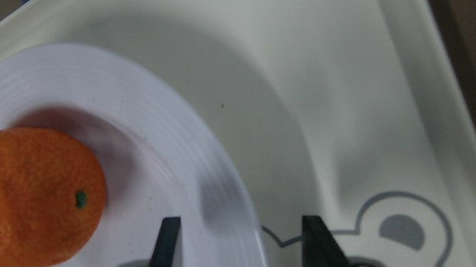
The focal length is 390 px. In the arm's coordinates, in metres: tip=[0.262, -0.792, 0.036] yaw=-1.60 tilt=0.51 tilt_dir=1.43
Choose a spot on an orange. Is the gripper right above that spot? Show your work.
Orange: at (24, 190)
Where the gripper would land: (252, 231)
Offset right in the picture ≈ -0.095 m
Offset up in the picture ≈ 0.018 m
Picture right, in the arm's axes = (cos(yaw), sin(yaw)) = (cos(-1.60), sin(-1.60)) = (-0.029, -1.000)
Picture up, in the arm's axes = (-sin(yaw), cos(yaw)) = (1.000, -0.029)
Move = offset right × picture right + offset up × picture up = -0.095 × (-0.029, -1.000) + 0.018 × (1.000, -0.029) = (0.021, 0.094) m
New position = tip + move = (0.262, -0.792) + (0.021, 0.094) = (0.283, -0.698) m
Length of the move = √(0.021² + 0.094²) = 0.096 m
Lined up (within 0.02 m)? 0.096 ≥ 0.02, so no
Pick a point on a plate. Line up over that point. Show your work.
Plate: at (168, 168)
Where the gripper would land: (252, 231)
Offset right in the picture ≈ -0.051 m
Offset up in the picture ≈ 0.022 m
Picture right, in the arm's axes = (cos(yaw), sin(yaw)) = (cos(-1.60), sin(-1.60)) = (-0.029, -1.000)
Picture up, in the arm's axes = (-sin(yaw), cos(yaw)) = (1.000, -0.029)
Move = offset right × picture right + offset up × picture up = -0.051 × (-0.029, -1.000) + 0.022 × (1.000, -0.029) = (0.023, 0.050) m
New position = tip + move = (0.262, -0.792) + (0.023, 0.050) = (0.285, -0.742) m
Length of the move = √(0.023² + 0.050²) = 0.055 m
Lined up to begin with (within 0.02 m)? 0.055 ≥ 0.02, so no
